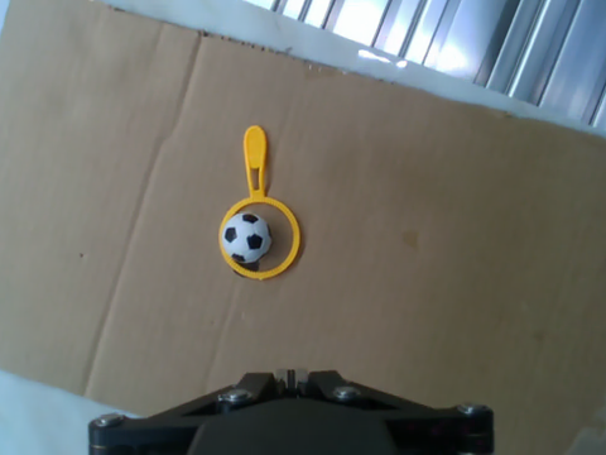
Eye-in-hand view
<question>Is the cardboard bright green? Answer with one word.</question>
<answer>No</answer>
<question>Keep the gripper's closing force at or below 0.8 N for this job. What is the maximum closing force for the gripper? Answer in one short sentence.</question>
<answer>The maximum closing force is 0.8 N.</answer>
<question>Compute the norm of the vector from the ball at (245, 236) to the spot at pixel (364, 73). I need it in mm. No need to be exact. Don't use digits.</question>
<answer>one hundred forty-nine millimetres</answer>
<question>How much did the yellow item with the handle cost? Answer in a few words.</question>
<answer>Can't tell from the photo.</answer>
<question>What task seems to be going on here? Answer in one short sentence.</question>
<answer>A robot gripper seems to be getting ready to handle a small soccer ball or the yellow ring around it.</answer>
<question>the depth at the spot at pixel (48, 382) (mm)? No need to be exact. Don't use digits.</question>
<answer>four hundred thirty-four millimetres</answer>
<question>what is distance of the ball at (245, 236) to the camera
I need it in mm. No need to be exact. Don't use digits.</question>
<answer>three hundred eighty-six millimetres</answer>
